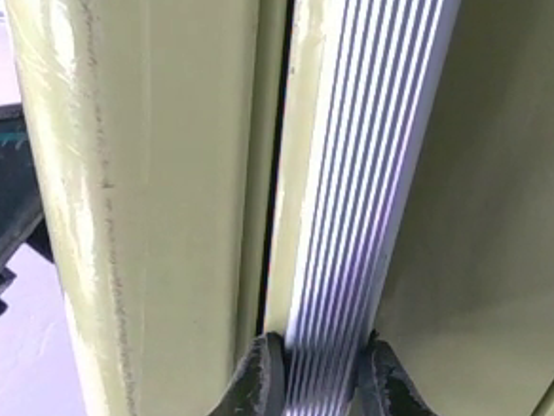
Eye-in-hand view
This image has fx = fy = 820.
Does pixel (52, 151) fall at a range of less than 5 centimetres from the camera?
no
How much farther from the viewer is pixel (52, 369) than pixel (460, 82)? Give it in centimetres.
63.3 centimetres
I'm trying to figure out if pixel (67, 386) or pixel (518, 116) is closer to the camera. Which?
pixel (518, 116)
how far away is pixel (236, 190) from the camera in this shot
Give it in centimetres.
11.6 centimetres
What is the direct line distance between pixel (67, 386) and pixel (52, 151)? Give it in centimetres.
66.7 centimetres
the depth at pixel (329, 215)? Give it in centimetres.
11.2 centimetres
